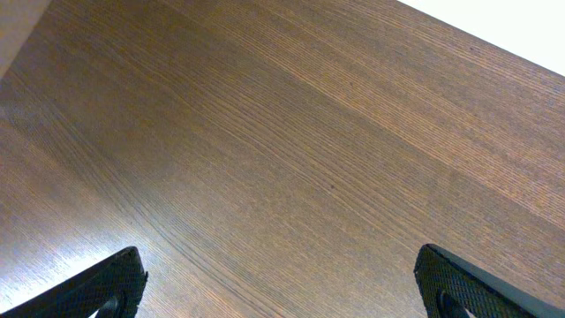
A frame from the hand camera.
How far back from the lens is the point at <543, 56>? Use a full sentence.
The estimated depth of the point at <543, 56> from the camera is 32.2 cm.

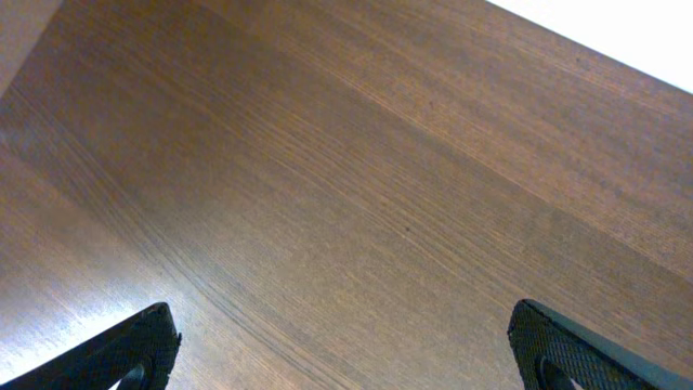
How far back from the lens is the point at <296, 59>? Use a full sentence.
The estimated depth of the point at <296, 59> from the camera is 38.7 cm.

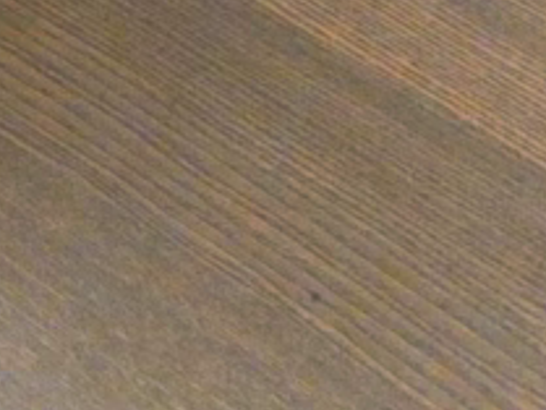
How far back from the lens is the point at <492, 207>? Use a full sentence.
The estimated depth of the point at <492, 207> from the camera is 35.0 cm.

